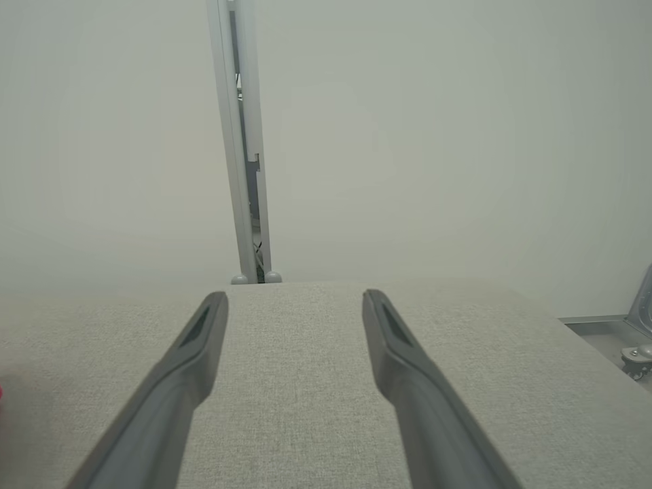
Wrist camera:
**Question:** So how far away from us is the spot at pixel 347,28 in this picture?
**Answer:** 61.7 centimetres.

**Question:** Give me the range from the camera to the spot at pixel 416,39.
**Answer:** 63.7 centimetres.

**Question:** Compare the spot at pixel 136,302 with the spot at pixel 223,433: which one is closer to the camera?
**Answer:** The spot at pixel 223,433.

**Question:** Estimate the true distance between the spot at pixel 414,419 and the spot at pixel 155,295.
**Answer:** 42.8 centimetres.

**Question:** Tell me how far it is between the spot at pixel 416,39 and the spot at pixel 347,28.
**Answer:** 12.6 centimetres.

